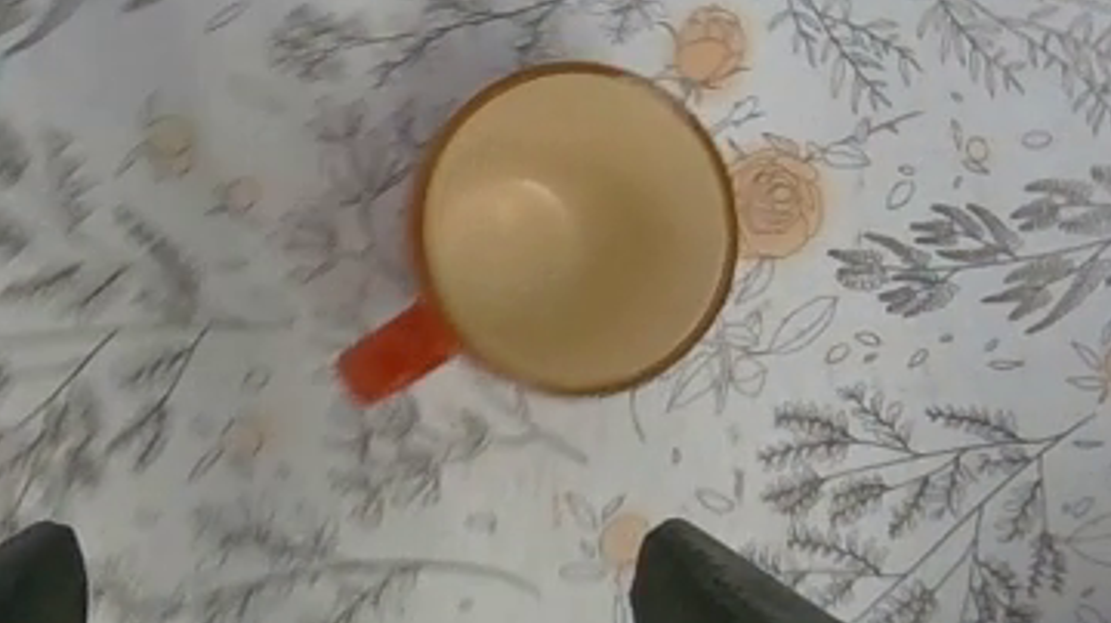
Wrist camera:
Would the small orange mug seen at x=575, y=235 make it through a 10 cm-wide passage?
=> yes
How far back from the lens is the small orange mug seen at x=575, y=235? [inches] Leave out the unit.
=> 10.3
